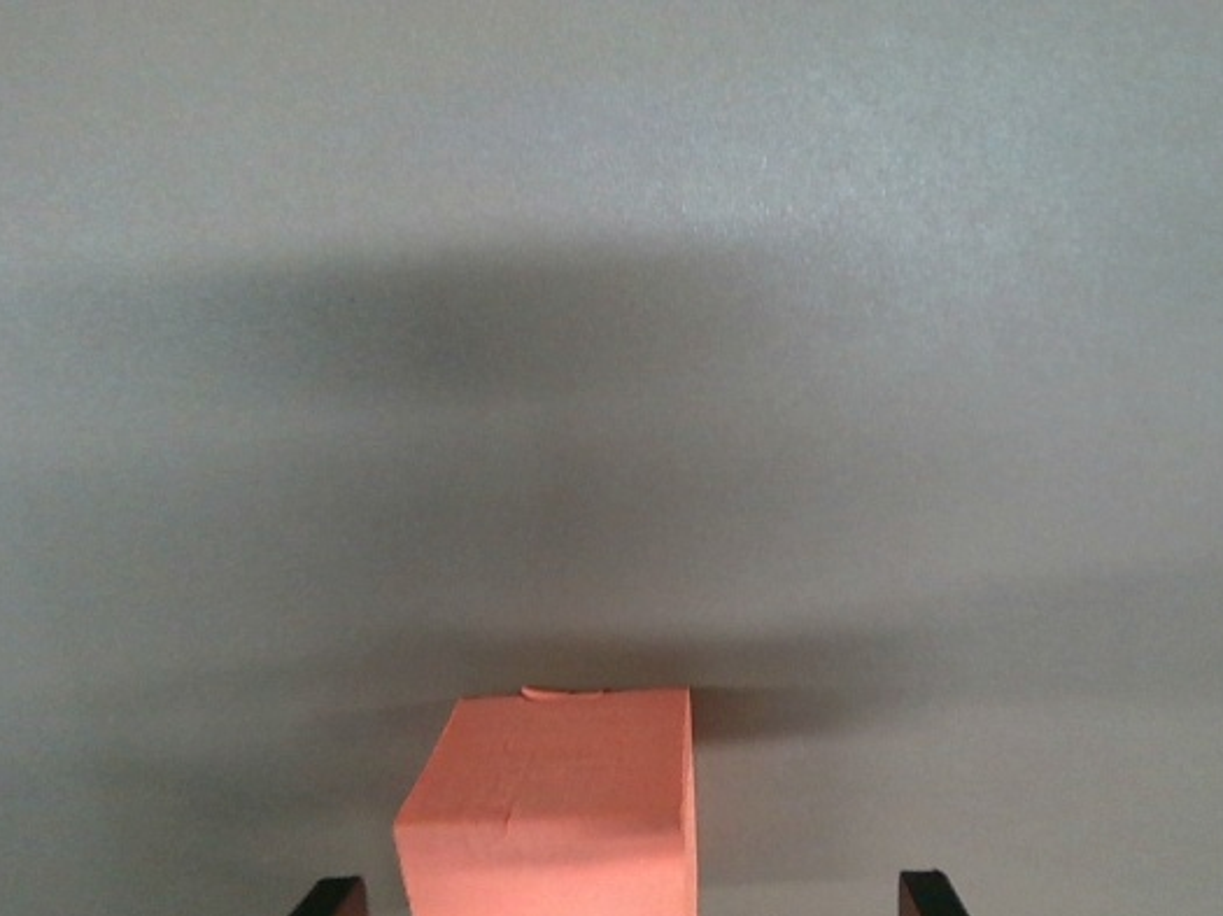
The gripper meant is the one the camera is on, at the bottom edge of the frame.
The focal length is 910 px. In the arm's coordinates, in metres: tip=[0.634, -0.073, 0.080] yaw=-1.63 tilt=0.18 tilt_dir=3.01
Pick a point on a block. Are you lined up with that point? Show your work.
Block: pixel (546, 816)
Where the gripper would land: (646, 786)
Offset right in the image ≈ -0.022 m
Offset up in the image ≈ -0.003 m
Image right, in the arm's axes = (cos(yaw), sin(yaw)) = (cos(-1.63), sin(-1.63)) = (-0.059, -0.998)
Image up, in the arm's axes = (-sin(yaw), cos(yaw)) = (0.998, -0.059)
Move = offset right · image right + offset up · image up = -0.022 · (-0.059, -0.998) + (-0.003) · (0.998, -0.059) = (-0.002, 0.022) m
Target = tip + move = (0.634, -0.073) + (-0.002, 0.022) = (0.632, -0.051) m
Length of the move = √((-0.002)² + 0.022²) = 0.022 m
Lined up (within 0.02 m)? 0.022 ≥ 0.02, so no
